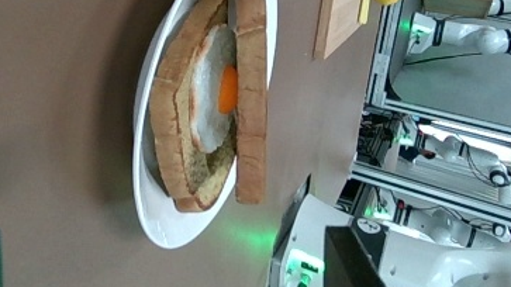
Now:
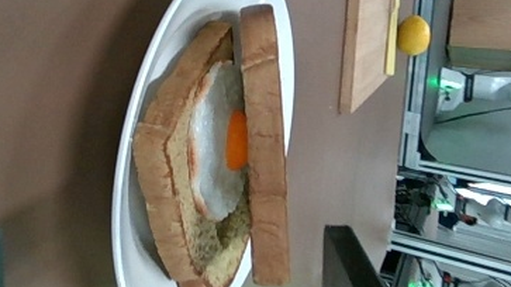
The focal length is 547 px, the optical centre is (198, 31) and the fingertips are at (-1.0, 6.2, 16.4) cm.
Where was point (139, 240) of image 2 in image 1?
[146, 166]
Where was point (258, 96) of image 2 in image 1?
[248, 58]
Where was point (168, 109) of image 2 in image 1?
[176, 66]
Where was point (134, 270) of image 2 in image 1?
[145, 189]
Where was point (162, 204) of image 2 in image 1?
[168, 140]
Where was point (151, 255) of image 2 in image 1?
[155, 178]
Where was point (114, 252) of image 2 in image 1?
[134, 174]
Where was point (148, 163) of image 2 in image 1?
[159, 109]
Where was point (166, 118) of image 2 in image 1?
[175, 74]
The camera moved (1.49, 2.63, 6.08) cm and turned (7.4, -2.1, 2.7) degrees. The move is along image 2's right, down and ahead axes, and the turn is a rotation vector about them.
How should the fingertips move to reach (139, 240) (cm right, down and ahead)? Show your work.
Match in image 1: (146, 166)
Lens distortion: small
Without the rotation = (146, 166) rotated by (-7.4, 2.1, -2.7) degrees = (173, 245)
Disparity in x = 173 − 139 = 34 px
Pixels from centre = 173 − 198 = -25 px
Depth = (focal length × move right − pixels from centre × move ahead) ÷ disparity = (547 × 1.49 − (-25) × 6.08) ÷ 34 = (815.03 − (-152)) ÷ 34 = 967.03 ÷ 34 = 28.4 cm
Right of the camera = (x − centre x) × depth ÷ focal length = (139 − 198) × 28.4 ÷ 547 = -3.1 cm
Down from the camera = (y − centre y) × depth ÷ focal length = (240 − 31) × 28.4 ÷ 547 = 10.9 cm
Offset = (right, down, depth) − fingertips = (-3.1, 10.9, 28.4) − (-1.0, 6.2, 16.4) = (-2.1, 4.7, 12.0) cm
If I closed now, would that point be between the fingertips? no
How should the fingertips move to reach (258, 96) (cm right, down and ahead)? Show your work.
Match in image 1: (248, 58)
Lens distortion: small
Without the rotation = (248, 58) rotated by (-7.4, 2.1, -2.7) degrees = (272, 127)
Disparity in y = 127 − 96 = 31 px
Pixels from centre = 127 − 31 = 96 px
Depth = (focal length × move down − pixels from centre × move ahead) ÷ disparity = (547 × 2.63 − 96 × 6.08) ÷ 31 = (1438.61 − 583.68) ÷ 31 = 854.93 ÷ 31 = 27.6 cm
Right of the camera = (x − centre x) × depth ÷ focal length = (258 − 198) × 27.6 ÷ 547 = 3.0 cm
Down from the camera = (y − centre y) × depth ÷ focal length = (96 − 31) × 27.6 ÷ 547 = 3.3 cm
Offset = (right, down, depth) − fingertips = (3.0, 3.3, 27.6) − (-1.0, 6.2, 16.4) = (4.0, -2.9, 11.2) cm
If I closed now, would that point be between the fingertips? no
